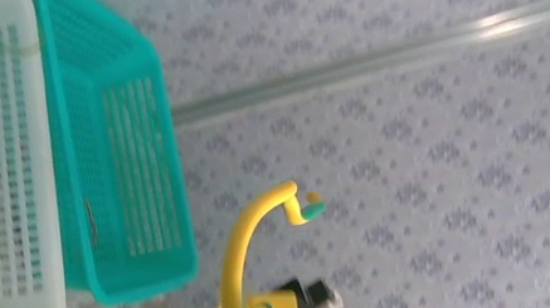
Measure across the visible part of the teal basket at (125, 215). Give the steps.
Actual size ≈ 35.9 cm
Edge pixels: (102, 5), (135, 301)
Apparent size = √((135 − 102)² + (301 − 5)²) = 298 px
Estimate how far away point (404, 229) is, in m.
0.815
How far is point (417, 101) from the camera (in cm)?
84.4
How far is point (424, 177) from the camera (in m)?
0.819
